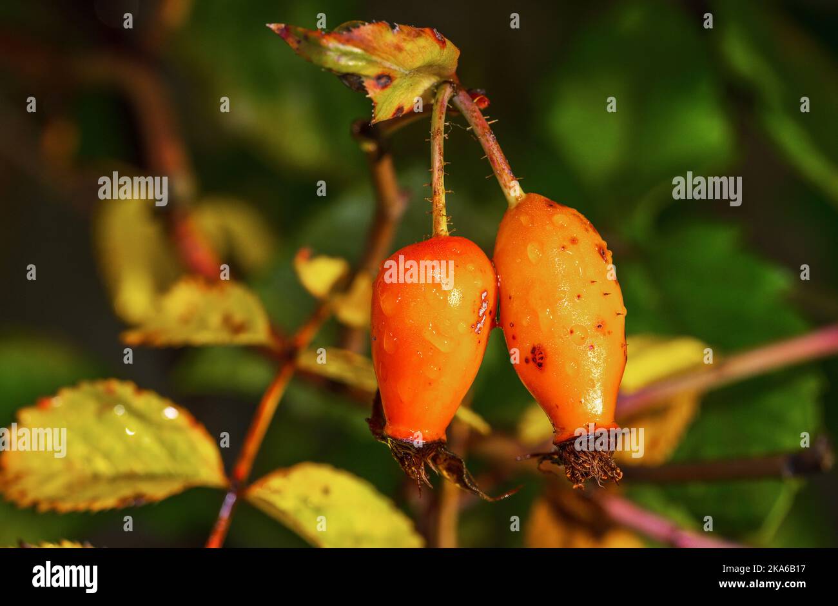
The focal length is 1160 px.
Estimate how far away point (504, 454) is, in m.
0.160
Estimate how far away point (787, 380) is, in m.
0.173
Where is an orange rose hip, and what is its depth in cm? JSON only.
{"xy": [562, 324], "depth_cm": 10.1}
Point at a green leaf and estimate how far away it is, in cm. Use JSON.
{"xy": [379, 59], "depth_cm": 10.2}
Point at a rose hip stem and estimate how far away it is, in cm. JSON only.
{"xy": [439, 159], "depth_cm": 10.6}
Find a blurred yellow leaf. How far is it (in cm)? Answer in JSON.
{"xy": [332, 508], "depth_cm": 13.5}
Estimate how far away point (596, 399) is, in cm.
10.3
